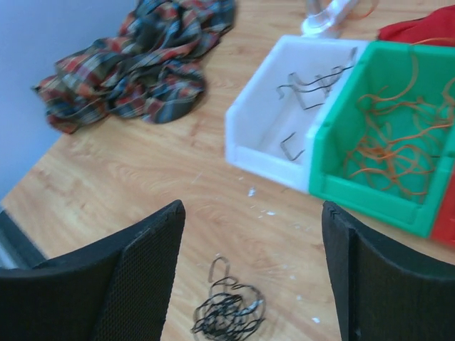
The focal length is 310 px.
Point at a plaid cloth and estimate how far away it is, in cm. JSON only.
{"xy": [133, 77], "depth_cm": 52.9}
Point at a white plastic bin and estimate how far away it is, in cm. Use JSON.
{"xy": [265, 117], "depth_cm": 41.6}
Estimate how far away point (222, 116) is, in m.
0.487
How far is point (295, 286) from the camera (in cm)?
31.2
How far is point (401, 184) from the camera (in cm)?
31.3
